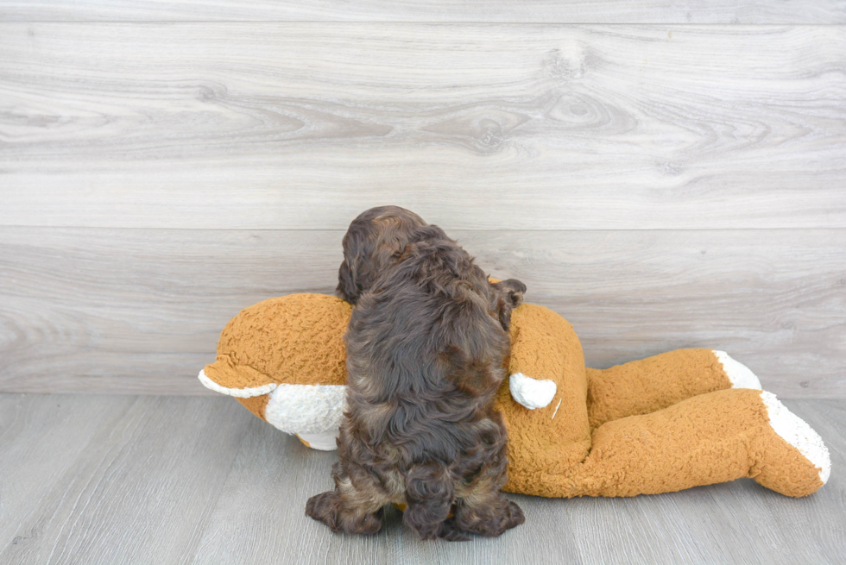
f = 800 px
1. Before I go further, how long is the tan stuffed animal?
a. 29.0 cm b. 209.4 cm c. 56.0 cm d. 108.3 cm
c. 56.0 cm
